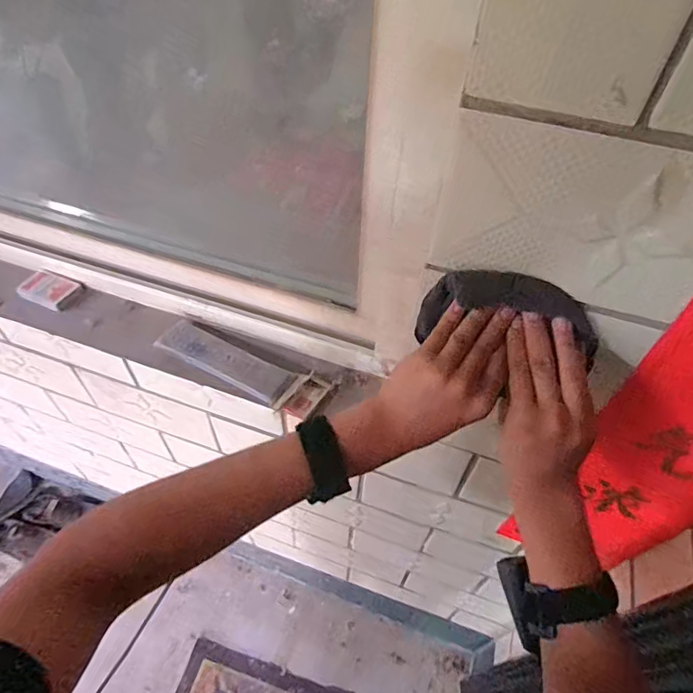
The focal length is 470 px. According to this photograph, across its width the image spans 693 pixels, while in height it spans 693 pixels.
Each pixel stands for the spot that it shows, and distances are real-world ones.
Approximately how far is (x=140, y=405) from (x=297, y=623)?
0.881m

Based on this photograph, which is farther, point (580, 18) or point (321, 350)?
point (321, 350)

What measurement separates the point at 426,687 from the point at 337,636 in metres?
0.262

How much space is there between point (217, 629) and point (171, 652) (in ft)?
0.425

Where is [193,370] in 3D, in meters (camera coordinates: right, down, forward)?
(-0.230, 0.035, 0.717)

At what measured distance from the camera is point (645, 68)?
252 millimetres

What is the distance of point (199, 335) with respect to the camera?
28.95 inches

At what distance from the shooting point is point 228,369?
2.331 ft

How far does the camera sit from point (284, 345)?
2.484 ft

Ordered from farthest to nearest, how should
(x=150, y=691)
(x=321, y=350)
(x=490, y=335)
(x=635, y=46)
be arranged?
(x=150, y=691), (x=321, y=350), (x=490, y=335), (x=635, y=46)

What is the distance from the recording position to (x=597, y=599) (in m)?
0.343

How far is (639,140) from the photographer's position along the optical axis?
0.913ft

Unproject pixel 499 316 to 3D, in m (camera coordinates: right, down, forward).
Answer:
(0.128, -0.025, 0.386)

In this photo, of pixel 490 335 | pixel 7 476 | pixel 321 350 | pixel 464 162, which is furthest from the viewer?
pixel 7 476

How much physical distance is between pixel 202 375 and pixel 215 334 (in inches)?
3.24

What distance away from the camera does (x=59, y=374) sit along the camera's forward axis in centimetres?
88.3

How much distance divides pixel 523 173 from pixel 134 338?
63.8 cm

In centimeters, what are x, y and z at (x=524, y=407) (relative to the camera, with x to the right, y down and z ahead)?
(13.6, 4.6, 35.6)

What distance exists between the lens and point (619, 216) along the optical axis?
31.6 cm

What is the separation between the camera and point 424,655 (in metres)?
1.288

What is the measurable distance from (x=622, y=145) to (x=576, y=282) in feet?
0.357

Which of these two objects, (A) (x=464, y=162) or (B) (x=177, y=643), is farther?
(B) (x=177, y=643)

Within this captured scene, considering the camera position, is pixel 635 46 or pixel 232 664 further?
pixel 232 664
